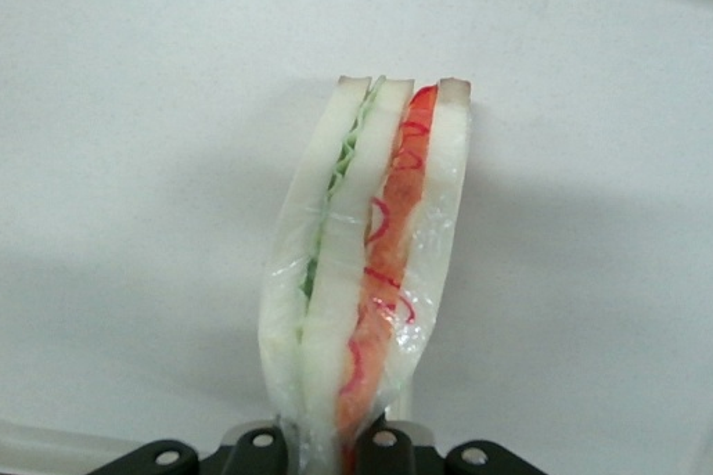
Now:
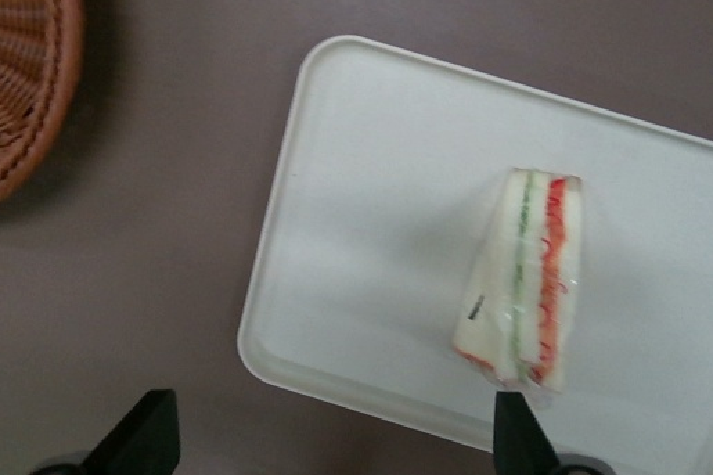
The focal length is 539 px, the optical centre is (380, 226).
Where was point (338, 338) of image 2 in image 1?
[105, 381]
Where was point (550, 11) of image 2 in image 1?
out of view
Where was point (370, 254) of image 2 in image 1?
[125, 235]
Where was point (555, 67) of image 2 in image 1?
out of view
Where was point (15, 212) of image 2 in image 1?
out of view
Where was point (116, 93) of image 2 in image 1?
out of view
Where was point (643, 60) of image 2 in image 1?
out of view
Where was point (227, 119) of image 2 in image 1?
out of view
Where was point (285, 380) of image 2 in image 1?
[33, 458]
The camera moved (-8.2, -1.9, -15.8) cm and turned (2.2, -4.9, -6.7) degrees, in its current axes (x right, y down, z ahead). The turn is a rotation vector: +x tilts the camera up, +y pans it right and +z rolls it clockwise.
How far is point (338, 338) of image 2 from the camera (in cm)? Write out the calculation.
Same point in image 1: (105, 381)
Lens distortion: small
Corrected for the turn = (105, 381) rotated by (-2.2, 4.9, 6.7) degrees = (142, 367)
Parallax in x = 142 − 338 = -196 px
Pixels from centre = 142 − 380 = -238 px
Depth = (focal length × move right − pixels from centre × move ahead) ÷ parallax = (539 × (-8.2) − (-238) × (-15.8)) ÷ (-196) = (-4419.8 − 3760.4) ÷ (-196) = -8180.2 ÷ (-196) = 41.7 cm
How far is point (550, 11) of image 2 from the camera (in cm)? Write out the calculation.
Same point in image 1: out of view, so can't triangulate
Estimated depth ≈ 34.6 cm
